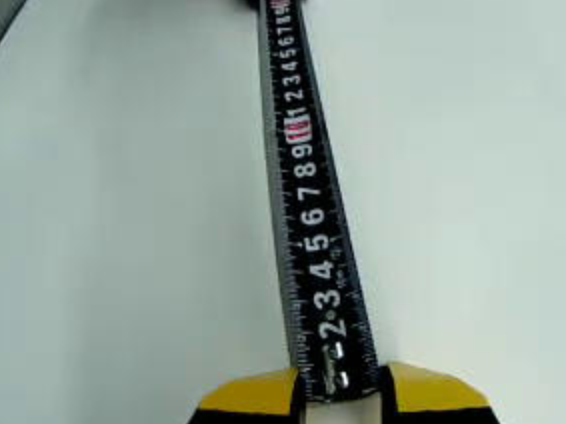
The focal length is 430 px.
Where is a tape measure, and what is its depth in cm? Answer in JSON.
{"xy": [329, 331], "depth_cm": 12.2}
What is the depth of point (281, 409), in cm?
8.1
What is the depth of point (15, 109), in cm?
21.9
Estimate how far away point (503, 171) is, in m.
0.165
